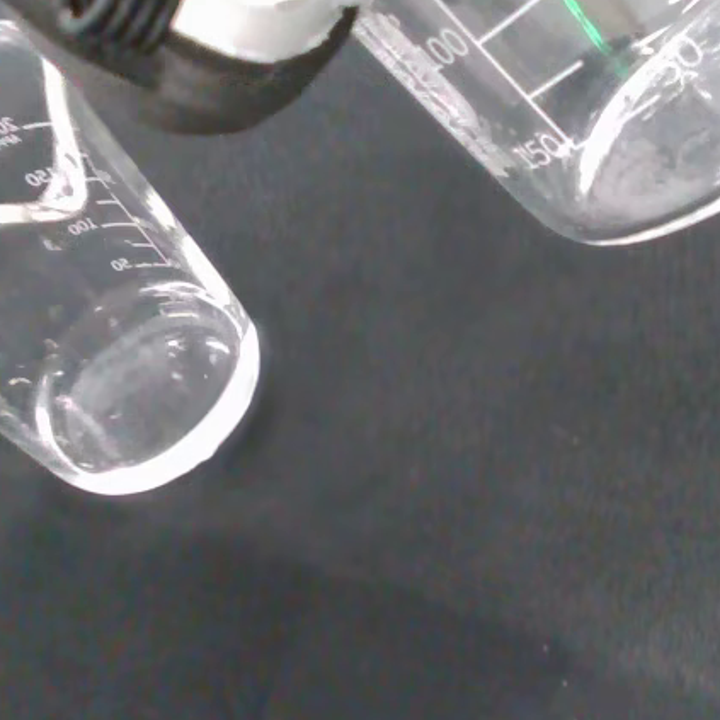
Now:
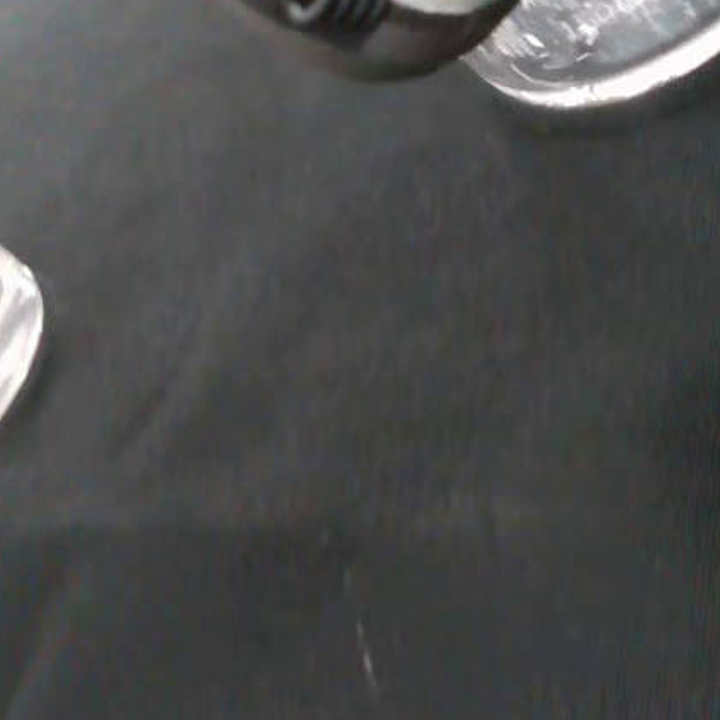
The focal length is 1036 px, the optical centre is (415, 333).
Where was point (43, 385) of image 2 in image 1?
[262, 424]
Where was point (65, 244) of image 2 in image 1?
[271, 288]
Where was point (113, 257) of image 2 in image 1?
[324, 322]
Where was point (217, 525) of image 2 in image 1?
[444, 607]
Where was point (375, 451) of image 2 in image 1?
[583, 590]
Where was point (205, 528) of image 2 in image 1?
[434, 607]
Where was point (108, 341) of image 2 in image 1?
[326, 403]
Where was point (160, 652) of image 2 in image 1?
[400, 698]
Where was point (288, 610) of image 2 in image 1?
[511, 696]
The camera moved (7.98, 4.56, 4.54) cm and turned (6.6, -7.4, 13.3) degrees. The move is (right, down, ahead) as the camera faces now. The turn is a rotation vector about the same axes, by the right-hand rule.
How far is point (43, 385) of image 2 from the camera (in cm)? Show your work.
Match in image 1: (262, 424)
Lens distortion: small
Without the rotation = (262, 424) rotated by (-6.6, 7.4, -13.3) degrees = (433, 562)
Parallax in x = 433 - 43 = 390 px
Pixels from centre = 433 - 415 = 18 px
Depth = (focal length × move right - pixels from centre × move ahead) / parallax = (1036 × 7.98 - 18 × 4.54) / 390 = (8267.28 - 81.72) / 390 = 8185.56 / 390 = 21.0 cm
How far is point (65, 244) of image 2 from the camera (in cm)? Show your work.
Match in image 1: (271, 288)
Lens distortion: small
Without the rotation = (271, 288) rotated by (-6.6, 7.4, -13.3) degrees = (412, 425)
Parallax in x = 412 - 65 = 347 px
Pixels from centre = 412 - 415 = -3 px
Depth = (focal length × move right - pixels from centre × move ahead) / parallax = (1036 × 7.98 - (-3) × 4.54) / 347 = (8267.28 - (-13.62)) / 347 = 8280.9 / 347 = 23.9 cm
